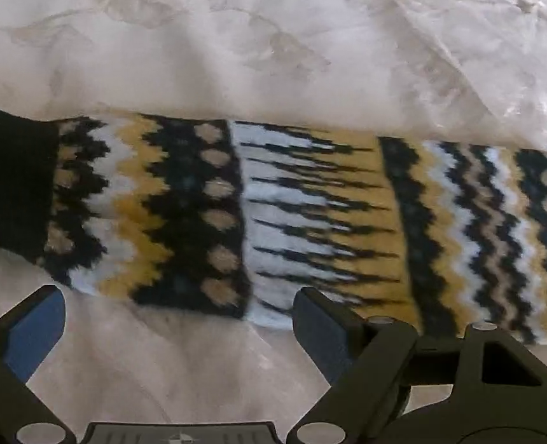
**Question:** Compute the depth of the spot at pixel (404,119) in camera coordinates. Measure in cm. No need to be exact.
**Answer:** 29

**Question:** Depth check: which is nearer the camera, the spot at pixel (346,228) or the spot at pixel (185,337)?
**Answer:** spot at pixel (185,337)

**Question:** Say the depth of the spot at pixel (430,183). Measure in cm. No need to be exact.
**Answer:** 26

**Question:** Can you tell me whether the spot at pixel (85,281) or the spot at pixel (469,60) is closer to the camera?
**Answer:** spot at pixel (85,281)

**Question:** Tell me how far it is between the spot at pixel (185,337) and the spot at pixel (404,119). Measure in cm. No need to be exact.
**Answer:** 20

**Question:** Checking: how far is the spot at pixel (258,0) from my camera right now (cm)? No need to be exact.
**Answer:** 31

